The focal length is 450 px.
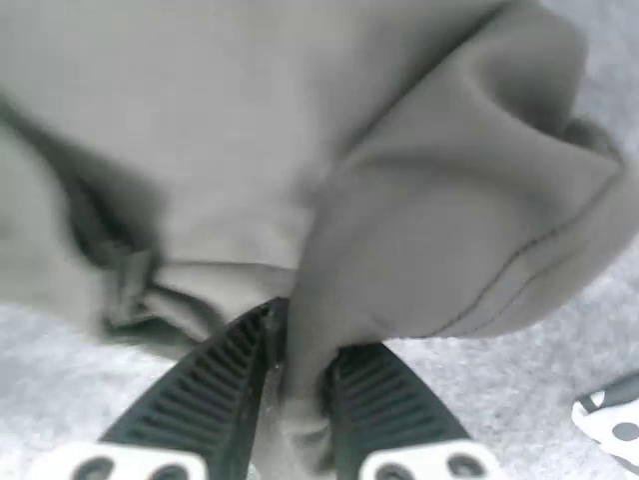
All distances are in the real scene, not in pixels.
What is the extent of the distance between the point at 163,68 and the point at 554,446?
251 mm

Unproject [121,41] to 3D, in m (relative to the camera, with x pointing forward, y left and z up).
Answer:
(0.135, 0.058, 0.058)

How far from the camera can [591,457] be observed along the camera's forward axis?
237 mm

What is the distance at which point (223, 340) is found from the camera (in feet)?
0.360

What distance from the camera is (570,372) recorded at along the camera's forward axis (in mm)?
205

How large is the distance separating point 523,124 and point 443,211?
0.102ft

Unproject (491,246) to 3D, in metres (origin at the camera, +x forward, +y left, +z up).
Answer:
(0.128, -0.050, -0.003)

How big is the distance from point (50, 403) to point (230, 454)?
0.202 m

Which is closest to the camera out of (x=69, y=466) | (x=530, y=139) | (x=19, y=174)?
(x=69, y=466)

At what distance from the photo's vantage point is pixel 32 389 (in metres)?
0.231

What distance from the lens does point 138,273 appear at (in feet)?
0.571

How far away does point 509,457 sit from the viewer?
23.9 cm

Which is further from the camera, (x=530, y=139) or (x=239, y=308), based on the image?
(x=239, y=308)

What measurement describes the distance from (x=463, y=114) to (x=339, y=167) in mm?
39

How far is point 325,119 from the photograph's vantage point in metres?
0.140

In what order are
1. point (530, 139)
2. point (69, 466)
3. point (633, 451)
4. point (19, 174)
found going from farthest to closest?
point (633, 451) → point (19, 174) → point (530, 139) → point (69, 466)

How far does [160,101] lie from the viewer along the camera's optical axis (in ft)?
0.468

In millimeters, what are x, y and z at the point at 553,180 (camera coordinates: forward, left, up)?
(125, -65, 16)

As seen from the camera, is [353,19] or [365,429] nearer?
[365,429]

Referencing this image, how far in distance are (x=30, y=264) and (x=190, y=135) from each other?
0.269 ft

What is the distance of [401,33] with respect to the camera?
0.128 metres

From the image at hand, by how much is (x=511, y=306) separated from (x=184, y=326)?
0.391 feet

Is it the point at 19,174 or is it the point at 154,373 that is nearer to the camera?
the point at 19,174
